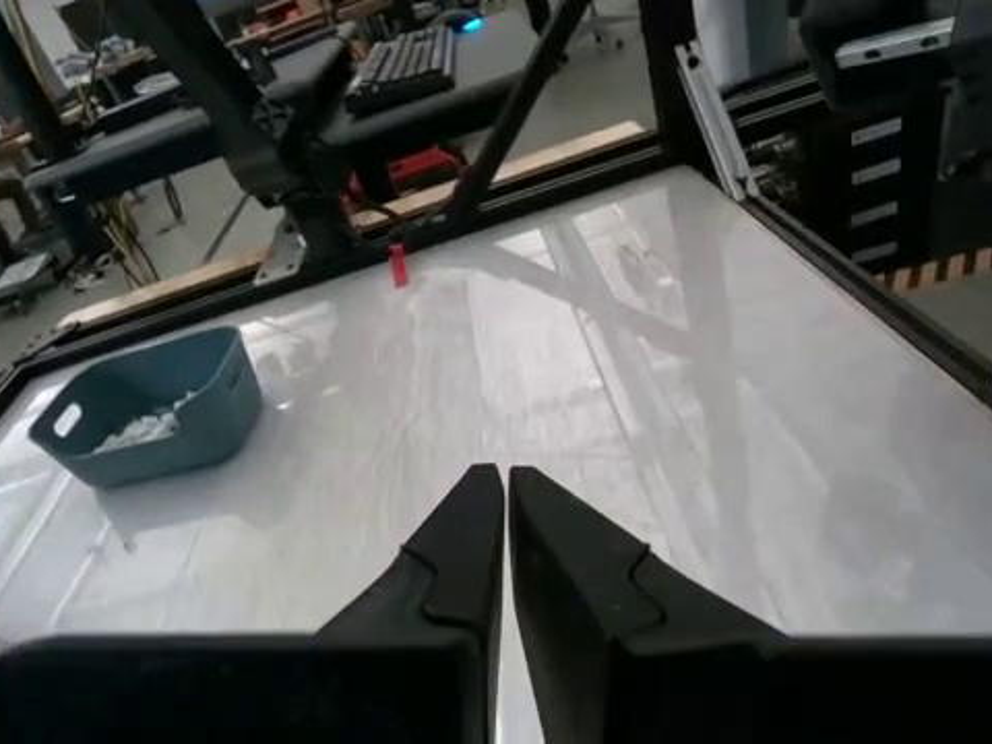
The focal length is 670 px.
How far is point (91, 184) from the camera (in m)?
0.959
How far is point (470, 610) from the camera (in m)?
0.062
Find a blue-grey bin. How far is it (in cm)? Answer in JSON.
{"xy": [133, 385], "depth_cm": 53.7}
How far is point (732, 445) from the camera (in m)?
0.331
